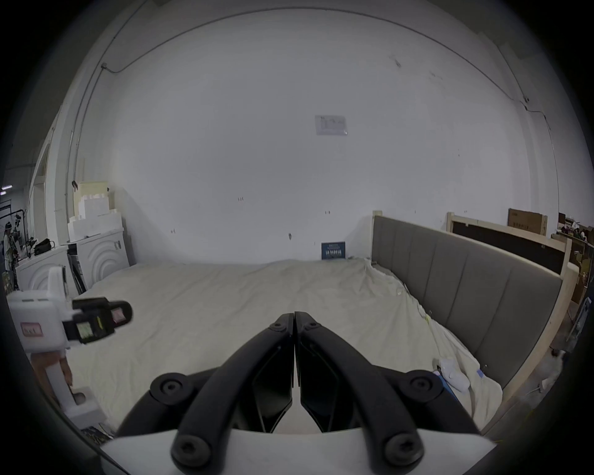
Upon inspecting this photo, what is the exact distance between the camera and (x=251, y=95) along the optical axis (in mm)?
1013

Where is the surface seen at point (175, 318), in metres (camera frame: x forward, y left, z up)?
(0.559, 0.500, -0.329)

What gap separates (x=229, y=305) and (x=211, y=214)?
78.1 cm

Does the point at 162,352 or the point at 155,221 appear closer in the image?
the point at 162,352

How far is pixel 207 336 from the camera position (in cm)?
49.2

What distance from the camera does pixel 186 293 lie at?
0.770 meters

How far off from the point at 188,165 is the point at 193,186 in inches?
7.10

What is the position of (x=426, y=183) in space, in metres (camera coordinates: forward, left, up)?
(1.164, -1.077, 0.455)

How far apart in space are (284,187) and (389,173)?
0.798 meters

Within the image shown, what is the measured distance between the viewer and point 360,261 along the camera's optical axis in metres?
1.086

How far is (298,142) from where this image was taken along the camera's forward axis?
110.9 centimetres

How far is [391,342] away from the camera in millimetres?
423

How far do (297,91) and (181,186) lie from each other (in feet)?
3.788

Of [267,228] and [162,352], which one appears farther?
[267,228]

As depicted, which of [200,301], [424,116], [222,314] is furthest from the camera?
[424,116]

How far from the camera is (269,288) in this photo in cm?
84.0

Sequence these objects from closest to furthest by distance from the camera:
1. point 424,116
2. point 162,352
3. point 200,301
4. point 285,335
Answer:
point 285,335 < point 162,352 < point 200,301 < point 424,116

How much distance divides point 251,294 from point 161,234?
110.4cm

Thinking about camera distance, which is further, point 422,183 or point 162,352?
point 422,183

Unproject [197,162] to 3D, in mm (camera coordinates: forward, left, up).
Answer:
(1123, 765, 574)

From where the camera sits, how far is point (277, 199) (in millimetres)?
1196

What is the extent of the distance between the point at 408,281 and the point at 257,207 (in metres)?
1.030

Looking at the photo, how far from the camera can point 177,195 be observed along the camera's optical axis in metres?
1.173
